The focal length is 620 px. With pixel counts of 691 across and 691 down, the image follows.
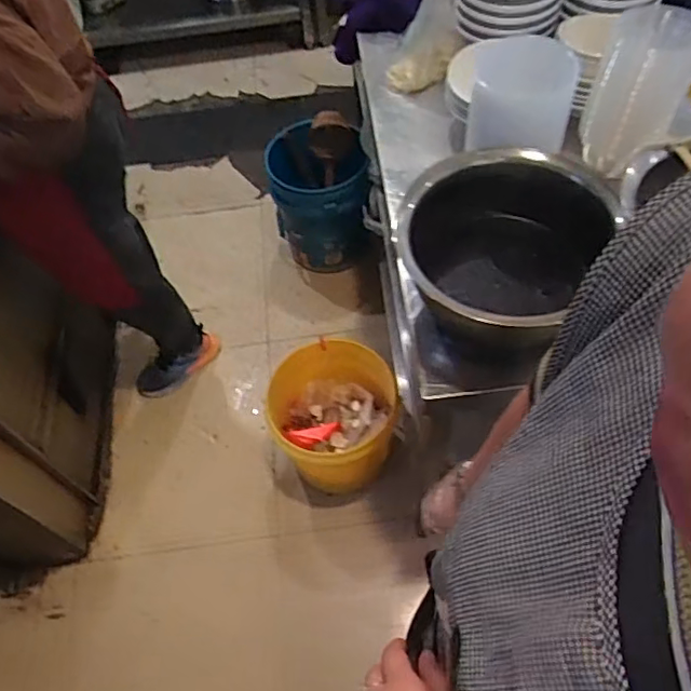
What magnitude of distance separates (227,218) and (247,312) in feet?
1.216

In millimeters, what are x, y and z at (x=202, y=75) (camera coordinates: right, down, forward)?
(-536, -1013, 2348)

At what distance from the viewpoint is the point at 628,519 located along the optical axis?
264 mm

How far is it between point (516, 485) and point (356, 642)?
1.127m

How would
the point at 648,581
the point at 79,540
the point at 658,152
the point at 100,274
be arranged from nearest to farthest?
the point at 648,581
the point at 658,152
the point at 100,274
the point at 79,540

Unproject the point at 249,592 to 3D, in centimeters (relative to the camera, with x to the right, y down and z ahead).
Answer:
(-21.9, 56.5, 141.0)

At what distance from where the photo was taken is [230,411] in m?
1.682

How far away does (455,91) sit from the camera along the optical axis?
1015 millimetres

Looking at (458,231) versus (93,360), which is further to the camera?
(93,360)

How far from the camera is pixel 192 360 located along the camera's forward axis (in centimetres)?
174.5

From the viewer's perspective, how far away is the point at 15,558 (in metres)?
1.413

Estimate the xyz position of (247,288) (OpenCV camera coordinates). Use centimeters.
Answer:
(-30.4, -17.6, 193.3)

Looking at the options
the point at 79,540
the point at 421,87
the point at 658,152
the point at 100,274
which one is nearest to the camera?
the point at 658,152

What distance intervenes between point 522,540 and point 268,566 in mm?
1223

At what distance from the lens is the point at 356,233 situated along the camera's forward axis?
1667 mm

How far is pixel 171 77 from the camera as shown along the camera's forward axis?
7.670 feet

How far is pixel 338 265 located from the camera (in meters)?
1.816

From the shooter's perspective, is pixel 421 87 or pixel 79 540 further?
pixel 79 540

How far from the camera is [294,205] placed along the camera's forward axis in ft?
5.354

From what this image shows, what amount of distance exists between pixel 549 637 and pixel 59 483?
140.1 centimetres

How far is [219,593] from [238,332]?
73.2 centimetres

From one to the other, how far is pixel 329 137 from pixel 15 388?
95.1 centimetres

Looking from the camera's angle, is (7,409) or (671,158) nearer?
(671,158)
